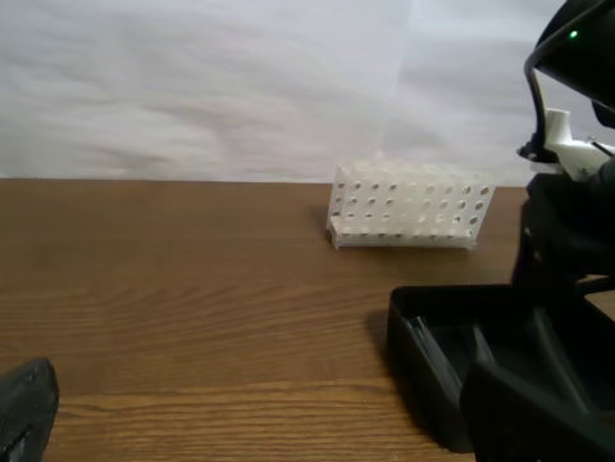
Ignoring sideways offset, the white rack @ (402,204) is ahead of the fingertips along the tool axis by 37.4 centimetres.
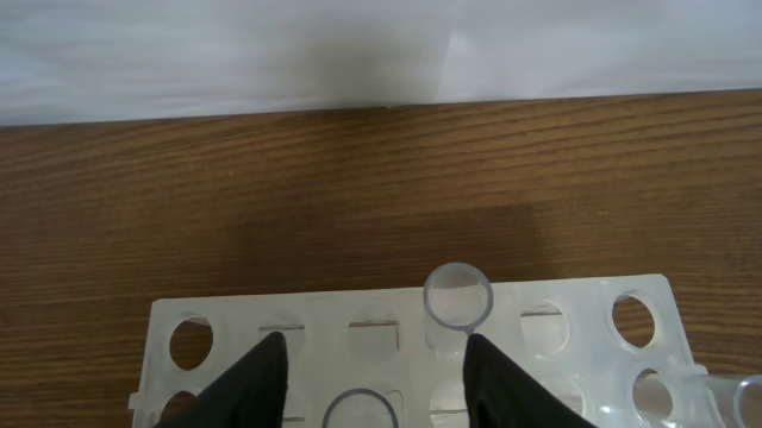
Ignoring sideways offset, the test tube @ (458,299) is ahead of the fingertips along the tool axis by 3.5 centimetres.
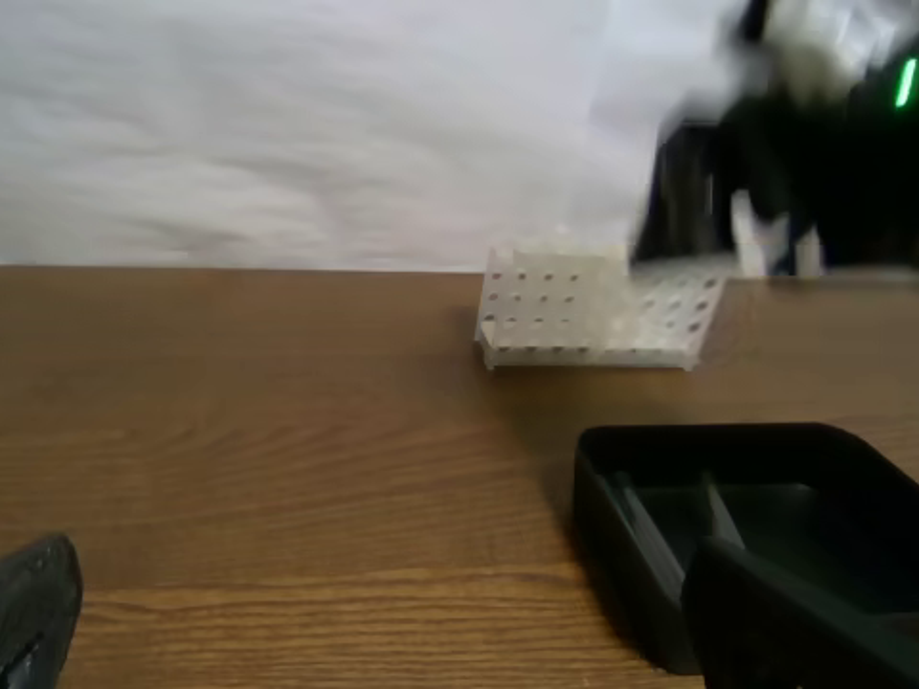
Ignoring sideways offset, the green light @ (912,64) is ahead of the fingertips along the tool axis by 17.1 centimetres.
